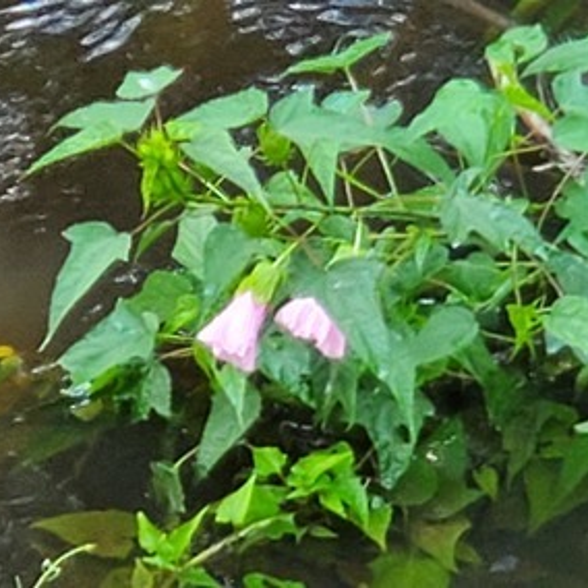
Q1. Guess the length of the pointed leaf near <96, 129>. [cm] Answer in a sentence.
A1. Lengthwise, the pointed leaf near <96, 129> comes in at around 13 cm.

Q2. Camera distance of the pointed leaf near <96, 129>? [cm] Answer in a sentence.
A2. In this image, the depth of the pointed leaf near <96, 129> is roughly 219 cm.

Q3. How far does the green leaf near <83, 268> lie from the point of view of this shot? [cm] Answer in a sentence.
A3. The depth of the green leaf near <83, 268> is 216 cm.

